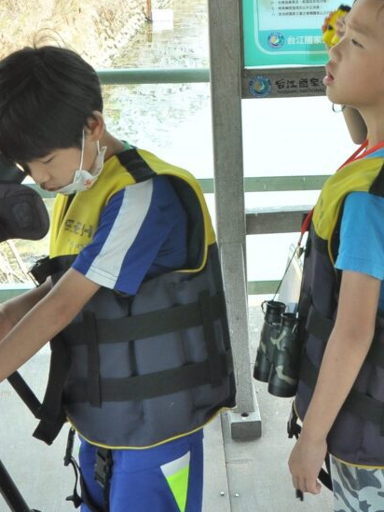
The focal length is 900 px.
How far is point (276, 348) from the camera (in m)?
1.488
